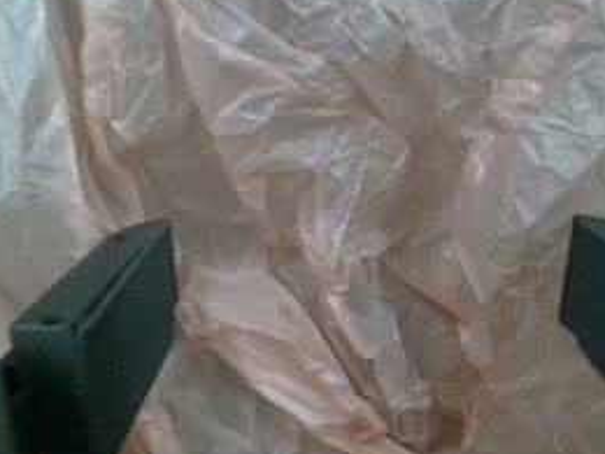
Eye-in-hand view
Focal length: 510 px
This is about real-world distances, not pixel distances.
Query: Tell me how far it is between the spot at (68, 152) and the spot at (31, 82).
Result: 2.7 cm
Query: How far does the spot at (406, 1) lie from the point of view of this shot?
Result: 15.8 cm
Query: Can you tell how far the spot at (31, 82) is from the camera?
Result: 17.1 cm
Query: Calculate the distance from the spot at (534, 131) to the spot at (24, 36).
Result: 17.1 cm
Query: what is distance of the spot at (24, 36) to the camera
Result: 17.0 cm
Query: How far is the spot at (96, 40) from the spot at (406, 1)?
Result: 10.2 cm
